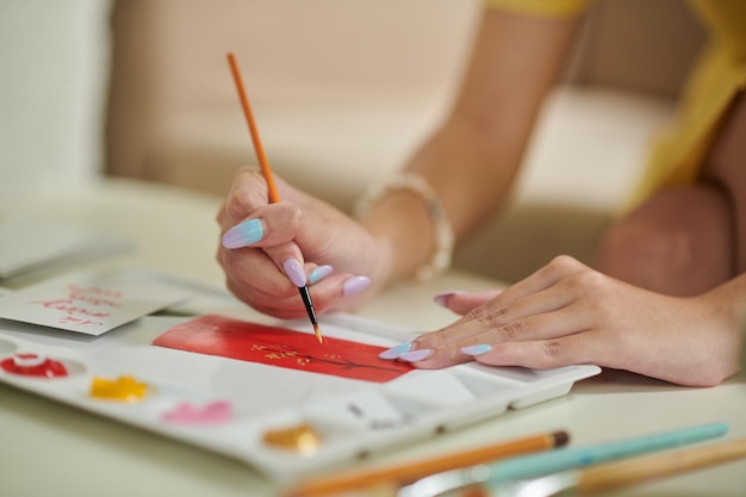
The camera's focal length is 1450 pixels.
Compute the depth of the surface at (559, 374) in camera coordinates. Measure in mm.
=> 639mm
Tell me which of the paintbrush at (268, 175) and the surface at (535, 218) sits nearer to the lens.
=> The paintbrush at (268, 175)
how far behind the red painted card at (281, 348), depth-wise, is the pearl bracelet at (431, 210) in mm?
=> 208mm
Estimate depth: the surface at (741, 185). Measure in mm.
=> 813mm
